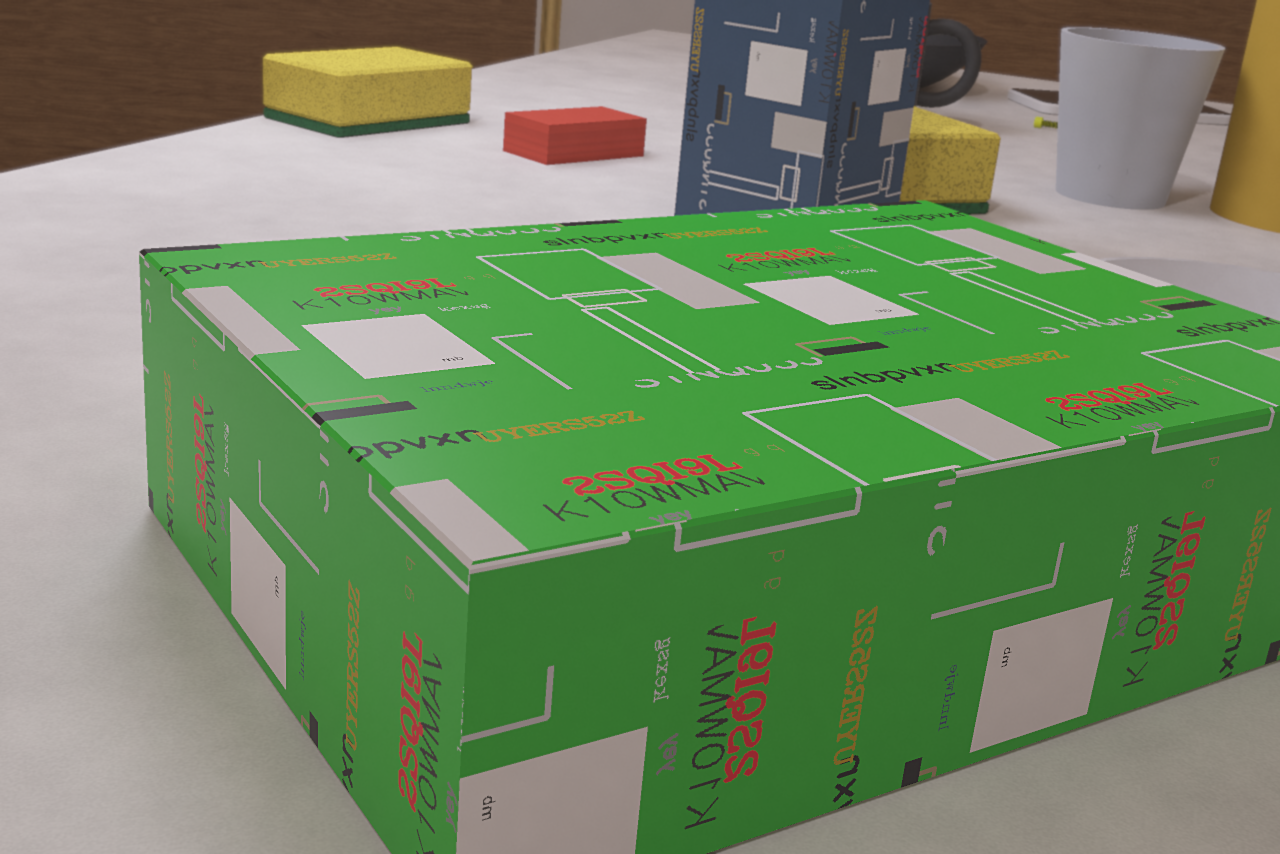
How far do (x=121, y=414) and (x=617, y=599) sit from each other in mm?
233

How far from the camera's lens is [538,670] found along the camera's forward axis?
0.687 feet

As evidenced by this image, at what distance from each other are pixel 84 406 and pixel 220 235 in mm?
188

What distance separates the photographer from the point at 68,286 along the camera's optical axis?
1.638ft

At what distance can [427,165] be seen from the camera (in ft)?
2.394

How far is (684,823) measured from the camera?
0.238 meters

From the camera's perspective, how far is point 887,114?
640mm

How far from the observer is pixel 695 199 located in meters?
0.648

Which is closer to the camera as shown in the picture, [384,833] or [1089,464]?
[384,833]

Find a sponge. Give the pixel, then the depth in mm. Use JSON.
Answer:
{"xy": [366, 91], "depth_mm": 777}

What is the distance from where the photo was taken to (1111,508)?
0.885 feet

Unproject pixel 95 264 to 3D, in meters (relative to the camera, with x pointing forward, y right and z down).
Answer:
(0.526, -0.194, -0.058)

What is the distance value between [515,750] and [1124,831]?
11.7cm

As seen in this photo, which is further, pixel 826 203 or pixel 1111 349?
pixel 826 203

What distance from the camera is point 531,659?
20.8 cm

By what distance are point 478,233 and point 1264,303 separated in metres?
0.339

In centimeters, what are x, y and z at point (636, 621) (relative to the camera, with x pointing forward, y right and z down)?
(21.6, -0.1, 2.9)

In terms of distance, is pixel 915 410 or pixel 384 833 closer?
pixel 384 833
